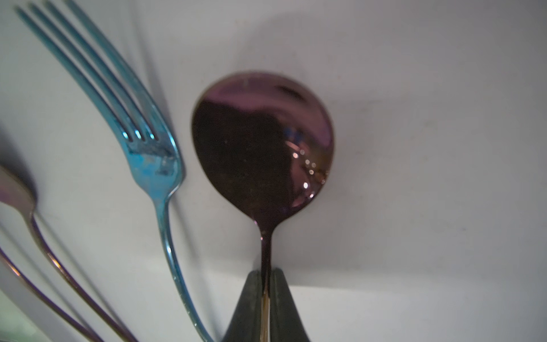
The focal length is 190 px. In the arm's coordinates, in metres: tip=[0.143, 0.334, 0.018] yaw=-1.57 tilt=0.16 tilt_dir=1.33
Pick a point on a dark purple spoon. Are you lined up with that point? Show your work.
Dark purple spoon: pixel (260, 142)
Where the gripper would land: (269, 280)
Offset right in the image: about -0.002 m
Offset up in the image: about 0.068 m
Image right, in the arm's axes = (cos(yaw), sin(yaw)) = (cos(-1.57), sin(-1.57)) = (0.001, -1.000)
Image up, in the arm's axes = (-sin(yaw), cos(yaw)) = (1.000, 0.001)
Move = offset right * image right + offset up * image up = -0.002 * (0.001, -1.000) + 0.068 * (1.000, 0.001) = (0.068, 0.002) m
Target = tip + move = (0.143, 0.334) + (0.068, 0.002) = (0.211, 0.336) m
Distance to move = sqrt(0.068^2 + 0.002^2) = 0.068 m
Lined up (within 0.02 m)? 0.068 >= 0.02, so no
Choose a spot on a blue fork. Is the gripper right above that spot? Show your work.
Blue fork: pixel (154, 165)
Where the gripper would land: (269, 280)
Offset right in the image: about -0.045 m
Offset up in the image: about 0.056 m
Image right, in the arm's axes = (cos(yaw), sin(yaw)) = (cos(-1.57), sin(-1.57)) = (0.001, -1.000)
Image up, in the arm's axes = (-sin(yaw), cos(yaw)) = (1.000, 0.001)
Move = offset right * image right + offset up * image up = -0.045 * (0.001, -1.000) + 0.056 * (1.000, 0.001) = (0.056, 0.045) m
Target = tip + move = (0.143, 0.334) + (0.056, 0.045) = (0.199, 0.379) m
Distance to move = sqrt(0.056^2 + 0.045^2) = 0.072 m
Lined up (within 0.02 m)? 0.072 >= 0.02, so no
